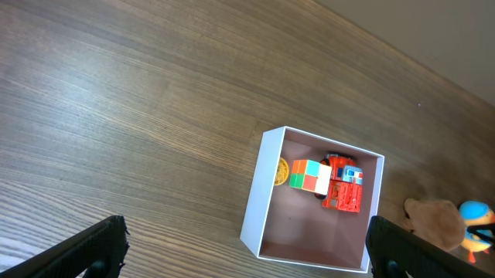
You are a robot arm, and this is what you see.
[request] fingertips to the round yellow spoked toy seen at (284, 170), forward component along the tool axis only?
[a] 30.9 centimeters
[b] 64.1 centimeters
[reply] a
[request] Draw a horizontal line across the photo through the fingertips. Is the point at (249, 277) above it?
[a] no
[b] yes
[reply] a
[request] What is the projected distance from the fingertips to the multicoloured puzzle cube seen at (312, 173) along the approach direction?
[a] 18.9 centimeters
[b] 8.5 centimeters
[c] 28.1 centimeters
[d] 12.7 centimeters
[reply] c
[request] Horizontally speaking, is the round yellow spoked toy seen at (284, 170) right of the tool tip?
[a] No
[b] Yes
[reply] b
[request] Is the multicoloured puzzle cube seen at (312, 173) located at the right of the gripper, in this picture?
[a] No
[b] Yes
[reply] b
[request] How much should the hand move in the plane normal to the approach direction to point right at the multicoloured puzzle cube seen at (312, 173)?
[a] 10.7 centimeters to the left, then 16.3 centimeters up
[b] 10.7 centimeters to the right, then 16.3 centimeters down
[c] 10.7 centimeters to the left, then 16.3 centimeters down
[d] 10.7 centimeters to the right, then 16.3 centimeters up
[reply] b
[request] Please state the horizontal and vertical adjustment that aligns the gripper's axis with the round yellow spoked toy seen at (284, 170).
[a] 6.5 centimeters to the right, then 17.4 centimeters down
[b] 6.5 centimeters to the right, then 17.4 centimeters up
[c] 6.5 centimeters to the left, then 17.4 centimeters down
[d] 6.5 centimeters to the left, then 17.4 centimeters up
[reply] a
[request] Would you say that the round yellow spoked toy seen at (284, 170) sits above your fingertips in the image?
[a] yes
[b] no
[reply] a
